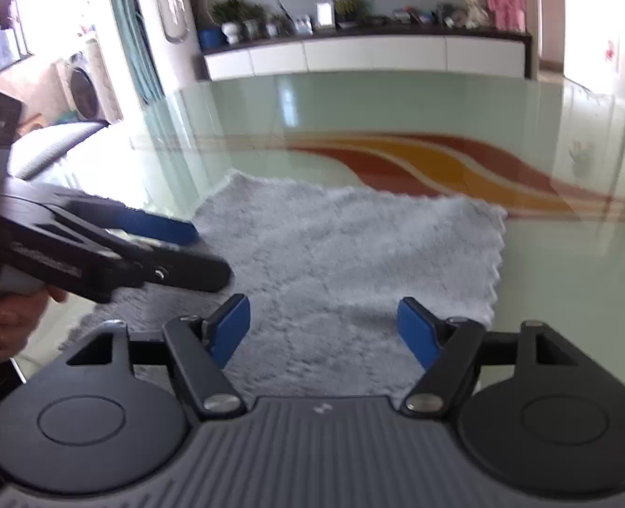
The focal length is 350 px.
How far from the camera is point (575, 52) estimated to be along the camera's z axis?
1558 mm

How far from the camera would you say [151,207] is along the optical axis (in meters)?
0.307

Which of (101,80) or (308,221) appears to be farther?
(101,80)

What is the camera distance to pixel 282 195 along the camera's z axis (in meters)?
0.277

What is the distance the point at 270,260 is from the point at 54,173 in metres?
0.535

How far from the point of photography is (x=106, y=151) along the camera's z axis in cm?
49.1

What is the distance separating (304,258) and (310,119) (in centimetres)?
25.0

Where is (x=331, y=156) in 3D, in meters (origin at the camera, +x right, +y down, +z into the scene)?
(0.018, -0.091, 0.315)

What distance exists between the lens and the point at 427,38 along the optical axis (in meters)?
1.238

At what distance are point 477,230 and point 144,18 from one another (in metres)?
2.383

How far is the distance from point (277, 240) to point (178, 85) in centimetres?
224.1

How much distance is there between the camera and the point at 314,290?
194 millimetres

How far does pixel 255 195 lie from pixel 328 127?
14.4 cm

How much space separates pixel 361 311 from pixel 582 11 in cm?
261.6

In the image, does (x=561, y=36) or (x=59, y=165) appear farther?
(x=561, y=36)

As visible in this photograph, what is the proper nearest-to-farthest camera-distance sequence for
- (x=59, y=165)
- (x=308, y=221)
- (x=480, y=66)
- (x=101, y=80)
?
(x=308, y=221), (x=59, y=165), (x=480, y=66), (x=101, y=80)

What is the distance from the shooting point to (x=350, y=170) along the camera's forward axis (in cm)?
29.1

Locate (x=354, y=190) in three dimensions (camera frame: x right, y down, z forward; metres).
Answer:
(0.033, -0.050, 0.265)

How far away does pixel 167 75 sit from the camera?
193.3 centimetres

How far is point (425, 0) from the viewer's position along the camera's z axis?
1.344m

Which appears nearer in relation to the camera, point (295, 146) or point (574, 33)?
point (295, 146)

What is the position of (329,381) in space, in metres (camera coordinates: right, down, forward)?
(0.007, 0.059, 0.151)

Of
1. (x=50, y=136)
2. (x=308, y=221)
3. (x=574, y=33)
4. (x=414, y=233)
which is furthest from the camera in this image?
(x=574, y=33)
